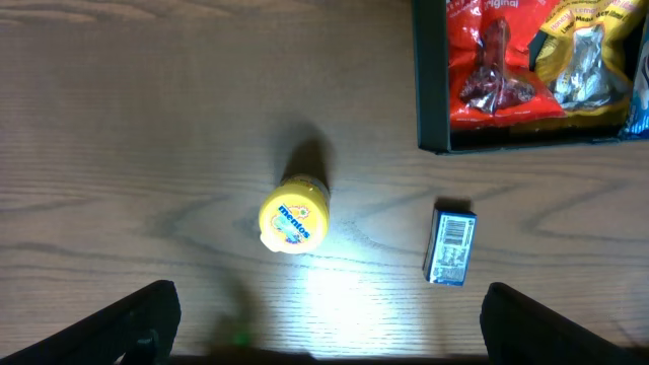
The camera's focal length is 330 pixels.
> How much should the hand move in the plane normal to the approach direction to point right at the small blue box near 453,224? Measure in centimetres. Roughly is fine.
right: 13 centimetres; down: 11 centimetres
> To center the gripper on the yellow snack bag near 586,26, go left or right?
right
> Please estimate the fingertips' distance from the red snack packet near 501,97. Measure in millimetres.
259 millimetres
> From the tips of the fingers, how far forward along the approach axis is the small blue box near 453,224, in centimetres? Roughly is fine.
21 centimetres
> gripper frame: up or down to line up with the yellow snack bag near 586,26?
up
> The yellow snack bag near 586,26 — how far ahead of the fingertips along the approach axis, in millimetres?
232 millimetres
